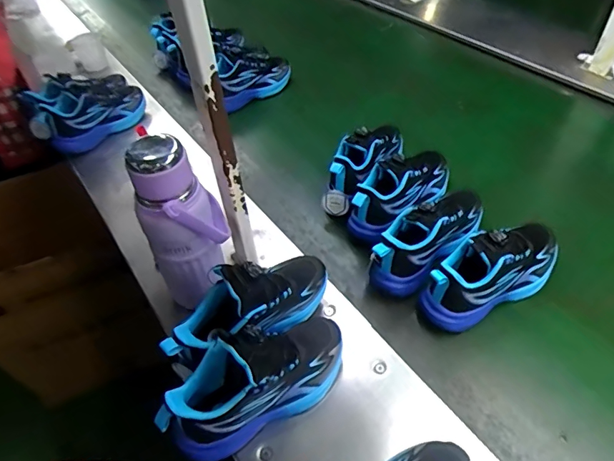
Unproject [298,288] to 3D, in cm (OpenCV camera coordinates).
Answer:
(-1.1, 7.7, 59.8)

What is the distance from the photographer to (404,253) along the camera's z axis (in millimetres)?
635

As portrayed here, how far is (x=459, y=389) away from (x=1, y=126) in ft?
5.15

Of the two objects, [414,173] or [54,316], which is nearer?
[414,173]

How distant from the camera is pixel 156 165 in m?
0.48

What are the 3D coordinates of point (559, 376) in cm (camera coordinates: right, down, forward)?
(32.4, 18.8, 57.9)

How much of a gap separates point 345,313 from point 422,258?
425mm

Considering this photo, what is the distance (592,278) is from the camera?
683 mm

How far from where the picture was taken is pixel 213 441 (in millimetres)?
490

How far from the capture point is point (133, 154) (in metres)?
0.48

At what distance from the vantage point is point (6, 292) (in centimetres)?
102.7

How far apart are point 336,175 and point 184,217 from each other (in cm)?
31.5

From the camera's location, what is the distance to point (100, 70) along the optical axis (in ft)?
4.26

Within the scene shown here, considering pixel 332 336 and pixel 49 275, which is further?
pixel 49 275

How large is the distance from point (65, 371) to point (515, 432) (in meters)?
1.23

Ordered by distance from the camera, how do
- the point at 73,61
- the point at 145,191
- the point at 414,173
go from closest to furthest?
the point at 145,191 → the point at 414,173 → the point at 73,61

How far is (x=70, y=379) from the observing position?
52.84 inches

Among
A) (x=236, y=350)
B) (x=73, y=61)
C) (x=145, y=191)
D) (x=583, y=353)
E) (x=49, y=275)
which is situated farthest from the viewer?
(x=73, y=61)

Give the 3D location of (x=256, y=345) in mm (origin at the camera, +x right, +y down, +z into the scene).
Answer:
(-53, 120, 469)

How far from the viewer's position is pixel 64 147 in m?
0.97

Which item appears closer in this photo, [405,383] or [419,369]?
[419,369]

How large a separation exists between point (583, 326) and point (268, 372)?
449mm

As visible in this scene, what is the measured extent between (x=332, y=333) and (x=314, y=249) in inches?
9.13
